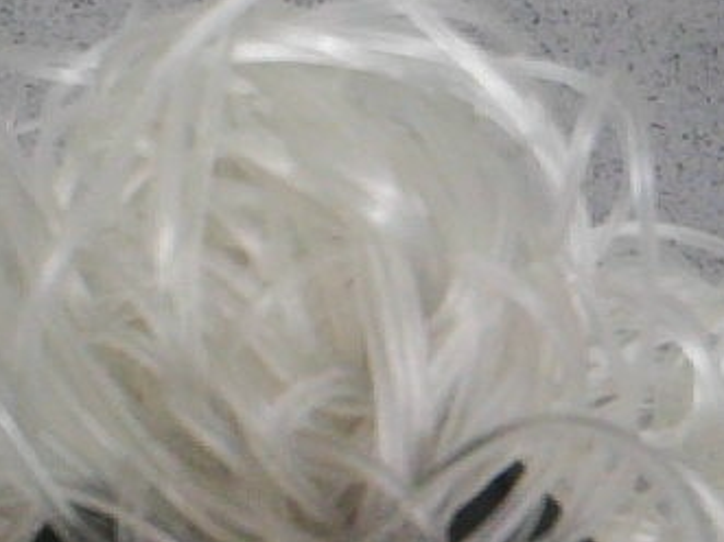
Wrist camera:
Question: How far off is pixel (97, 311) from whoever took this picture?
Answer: 0.096 m

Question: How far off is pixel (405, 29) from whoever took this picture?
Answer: 0.128 m

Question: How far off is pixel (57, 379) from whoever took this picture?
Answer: 0.094 m

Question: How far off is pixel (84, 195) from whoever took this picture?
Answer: 0.102 m

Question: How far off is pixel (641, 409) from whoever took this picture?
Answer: 0.153 m

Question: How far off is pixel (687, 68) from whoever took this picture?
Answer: 0.310 m

